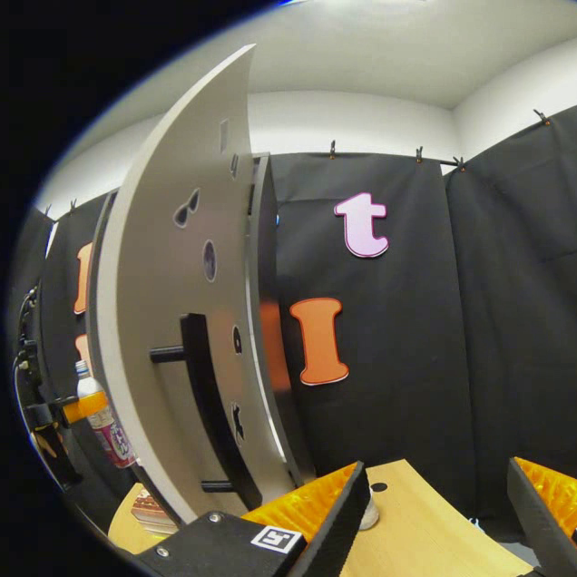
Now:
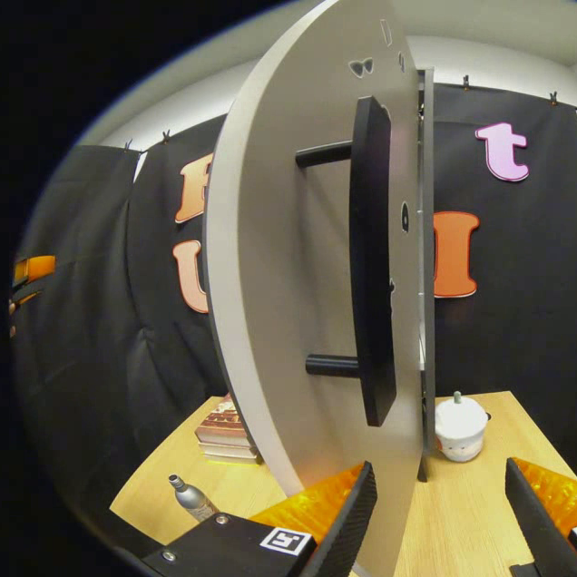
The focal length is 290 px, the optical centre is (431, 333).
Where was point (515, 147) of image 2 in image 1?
[374, 218]
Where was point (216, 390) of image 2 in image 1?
[137, 478]
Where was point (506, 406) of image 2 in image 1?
[401, 474]
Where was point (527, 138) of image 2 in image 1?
[387, 206]
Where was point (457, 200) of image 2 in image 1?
[319, 284]
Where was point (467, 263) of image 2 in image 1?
[335, 348]
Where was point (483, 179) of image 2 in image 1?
[343, 258]
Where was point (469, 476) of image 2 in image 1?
[372, 541]
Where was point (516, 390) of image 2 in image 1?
[410, 458]
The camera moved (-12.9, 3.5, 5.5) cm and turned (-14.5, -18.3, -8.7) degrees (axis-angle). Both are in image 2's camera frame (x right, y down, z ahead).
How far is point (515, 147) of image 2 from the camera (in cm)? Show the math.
Same point in image 1: (374, 218)
Lens distortion: too large to triangulate
Depth ≈ 87.5 cm
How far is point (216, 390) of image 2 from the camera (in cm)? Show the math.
Same point in image 1: (137, 478)
Lens distortion: too large to triangulate
Depth ≈ 93.0 cm
